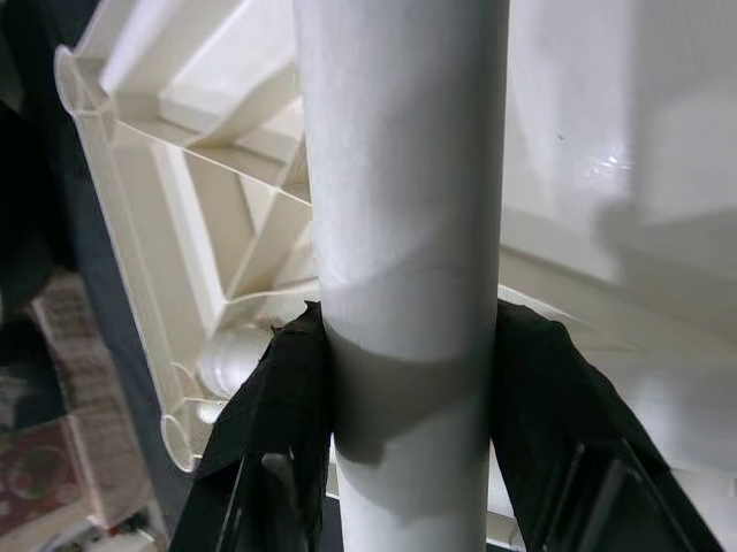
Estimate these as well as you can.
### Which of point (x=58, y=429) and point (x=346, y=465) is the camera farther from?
Point (x=58, y=429).

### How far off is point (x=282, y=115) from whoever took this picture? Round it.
0.25 meters.

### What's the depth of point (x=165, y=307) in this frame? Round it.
0.37 meters.

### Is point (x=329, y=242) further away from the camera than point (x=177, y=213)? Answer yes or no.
No.

